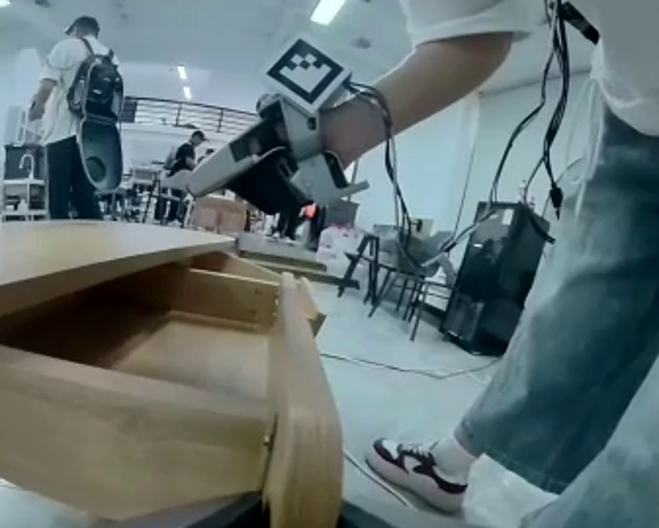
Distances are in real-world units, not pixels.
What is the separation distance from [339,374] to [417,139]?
3738mm

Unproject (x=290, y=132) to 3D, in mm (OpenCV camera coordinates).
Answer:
(-33, -124, 275)

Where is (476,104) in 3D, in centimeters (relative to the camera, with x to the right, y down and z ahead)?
(170.3, -191.3, 332.5)

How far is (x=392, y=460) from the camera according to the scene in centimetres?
62.1

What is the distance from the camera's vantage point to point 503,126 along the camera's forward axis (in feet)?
9.91

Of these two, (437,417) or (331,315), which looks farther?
(331,315)

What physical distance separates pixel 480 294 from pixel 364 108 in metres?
2.07

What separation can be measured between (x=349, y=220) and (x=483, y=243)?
2680 mm

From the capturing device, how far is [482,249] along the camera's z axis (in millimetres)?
2126

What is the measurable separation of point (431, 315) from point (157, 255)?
117.15 inches

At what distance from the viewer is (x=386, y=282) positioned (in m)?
2.50

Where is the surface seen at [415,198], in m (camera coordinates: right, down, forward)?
(1.093, -0.854, 3.874)

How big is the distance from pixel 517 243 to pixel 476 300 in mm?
486

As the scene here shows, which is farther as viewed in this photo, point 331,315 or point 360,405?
point 331,315

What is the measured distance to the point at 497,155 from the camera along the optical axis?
120.67 inches

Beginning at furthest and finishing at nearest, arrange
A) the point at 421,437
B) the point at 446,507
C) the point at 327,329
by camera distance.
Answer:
the point at 327,329 > the point at 421,437 > the point at 446,507

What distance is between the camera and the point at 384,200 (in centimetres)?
448.6

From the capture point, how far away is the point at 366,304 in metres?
2.79

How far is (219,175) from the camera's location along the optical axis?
29.8 centimetres

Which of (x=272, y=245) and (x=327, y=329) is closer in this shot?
(x=327, y=329)

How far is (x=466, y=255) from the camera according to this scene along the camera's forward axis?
7.400 ft

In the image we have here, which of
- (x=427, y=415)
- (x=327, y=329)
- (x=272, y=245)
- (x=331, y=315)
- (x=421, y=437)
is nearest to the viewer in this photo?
(x=421, y=437)

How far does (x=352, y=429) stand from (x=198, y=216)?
10.260ft
